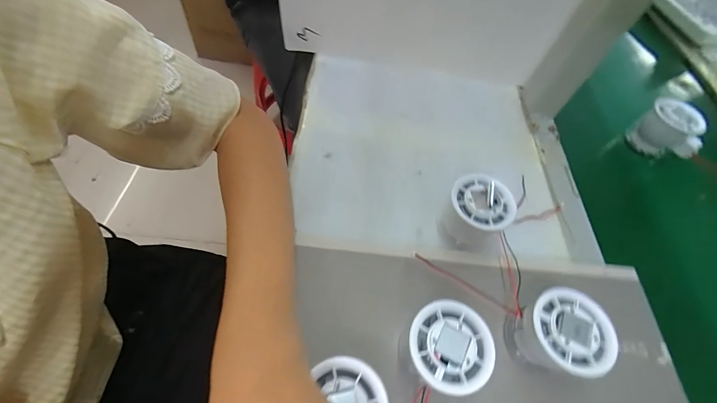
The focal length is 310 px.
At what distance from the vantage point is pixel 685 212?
0.428 metres

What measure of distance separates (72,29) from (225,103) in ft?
0.352

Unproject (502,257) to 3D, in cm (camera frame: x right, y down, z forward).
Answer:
(14.1, 5.4, 30.6)

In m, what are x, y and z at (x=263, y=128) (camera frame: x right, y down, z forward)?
(-0.093, -0.072, 0.310)

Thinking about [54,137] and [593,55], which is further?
[593,55]

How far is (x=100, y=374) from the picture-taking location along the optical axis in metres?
0.317

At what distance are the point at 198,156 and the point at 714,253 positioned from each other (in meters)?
0.660

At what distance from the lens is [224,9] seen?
3.661 feet

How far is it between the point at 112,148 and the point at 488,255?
357 mm

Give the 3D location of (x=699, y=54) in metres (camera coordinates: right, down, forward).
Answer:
(0.608, -0.263, 0.560)

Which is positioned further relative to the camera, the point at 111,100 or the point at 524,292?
the point at 524,292

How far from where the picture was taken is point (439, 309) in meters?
0.227

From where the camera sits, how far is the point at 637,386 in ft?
0.834

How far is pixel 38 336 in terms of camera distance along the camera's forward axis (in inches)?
8.66

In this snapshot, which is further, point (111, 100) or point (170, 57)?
point (170, 57)

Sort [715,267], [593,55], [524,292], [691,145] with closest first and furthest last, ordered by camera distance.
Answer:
[524,292]
[593,55]
[691,145]
[715,267]

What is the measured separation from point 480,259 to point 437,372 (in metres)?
0.131

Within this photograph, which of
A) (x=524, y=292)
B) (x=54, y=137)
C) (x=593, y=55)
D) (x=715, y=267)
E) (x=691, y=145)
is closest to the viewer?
(x=54, y=137)

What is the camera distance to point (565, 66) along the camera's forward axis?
381 mm

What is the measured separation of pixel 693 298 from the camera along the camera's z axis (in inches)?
18.57

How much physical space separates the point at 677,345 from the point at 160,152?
0.754 m

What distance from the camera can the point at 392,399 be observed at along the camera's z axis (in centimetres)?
23.4

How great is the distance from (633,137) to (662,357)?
1.000 ft
